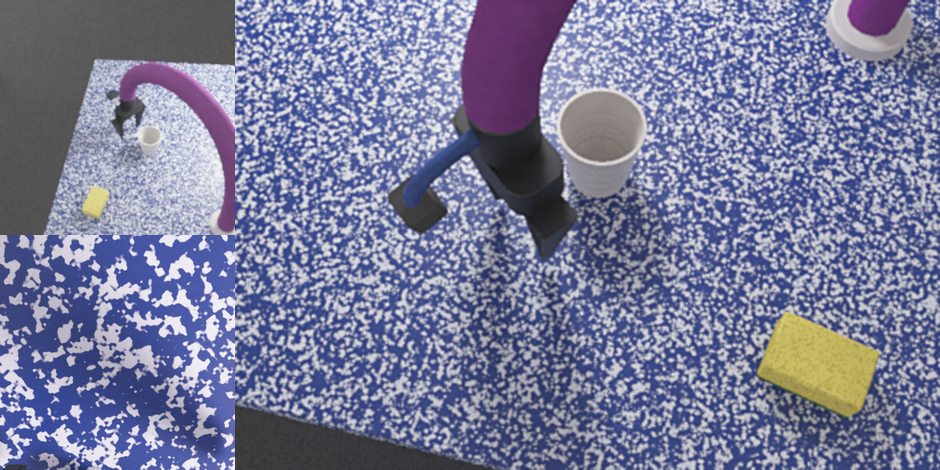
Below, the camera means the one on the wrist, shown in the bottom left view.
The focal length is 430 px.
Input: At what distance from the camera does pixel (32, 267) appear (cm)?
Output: Approx. 14.3 cm
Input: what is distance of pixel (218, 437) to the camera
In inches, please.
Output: Approx. 6.2 in
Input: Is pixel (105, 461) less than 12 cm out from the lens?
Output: No
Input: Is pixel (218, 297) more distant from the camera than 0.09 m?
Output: Yes
